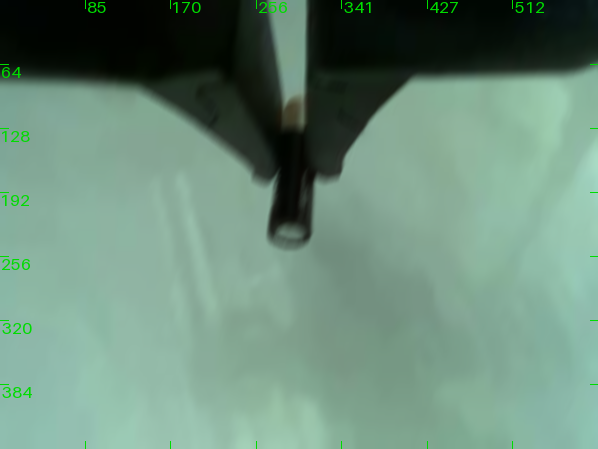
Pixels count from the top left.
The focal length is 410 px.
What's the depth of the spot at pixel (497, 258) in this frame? The spot at pixel (497, 258) has a depth from the camera of 0.112 meters.
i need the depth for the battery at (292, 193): The depth of the battery at (292, 193) is 0.092 meters.
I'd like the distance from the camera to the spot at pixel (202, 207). Seen from the camera, the spot at pixel (202, 207) lies at a depth of 0.144 meters.
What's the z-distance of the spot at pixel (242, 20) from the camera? The spot at pixel (242, 20) lies at roughly 0.068 meters from the camera.
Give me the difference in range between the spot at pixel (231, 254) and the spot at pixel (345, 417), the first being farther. The offset in depth of the spot at pixel (231, 254) relative to the spot at pixel (345, 417) is 0.031 meters.
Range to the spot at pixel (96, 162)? Along the camera's viewing axis, the spot at pixel (96, 162) is 0.166 meters out.
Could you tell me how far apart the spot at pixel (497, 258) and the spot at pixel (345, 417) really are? Taking depth into account, the spot at pixel (497, 258) and the spot at pixel (345, 417) are 0.061 meters apart.
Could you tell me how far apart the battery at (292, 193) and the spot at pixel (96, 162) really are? Between the battery at (292, 193) and the spot at pixel (96, 162), the distance is 0.109 meters.
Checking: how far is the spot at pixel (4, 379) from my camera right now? Looking through the camera, the spot at pixel (4, 379) is about 0.126 meters away.
